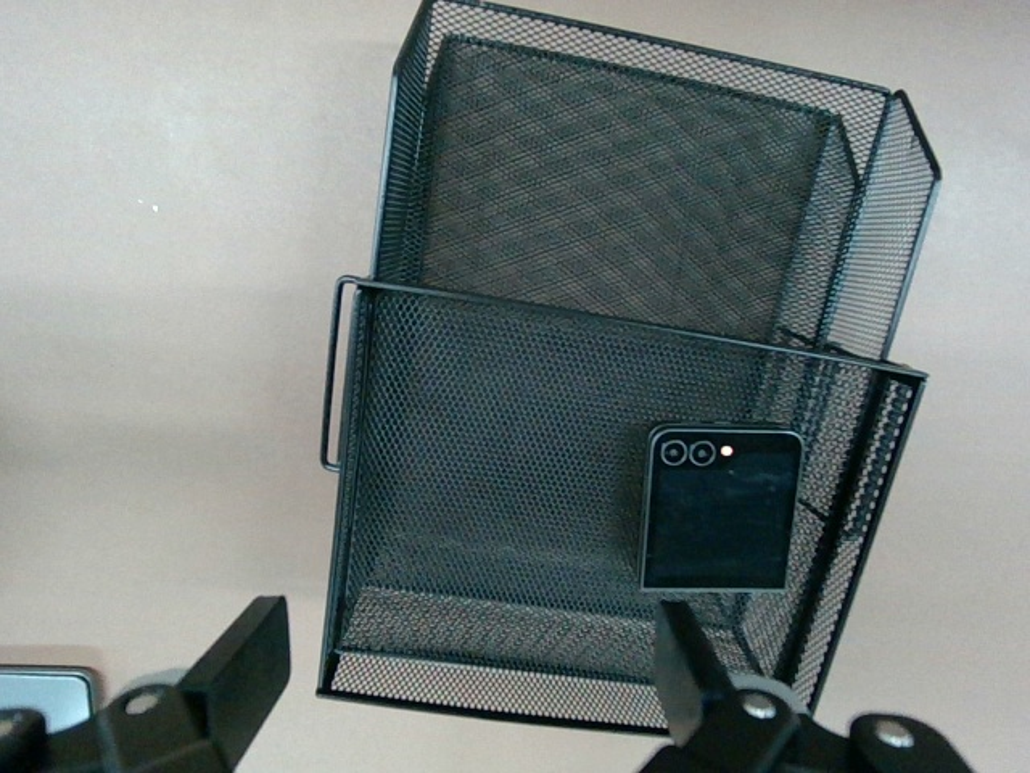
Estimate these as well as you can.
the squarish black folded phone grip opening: 0.072 metres.
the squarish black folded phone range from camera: 0.293 metres.
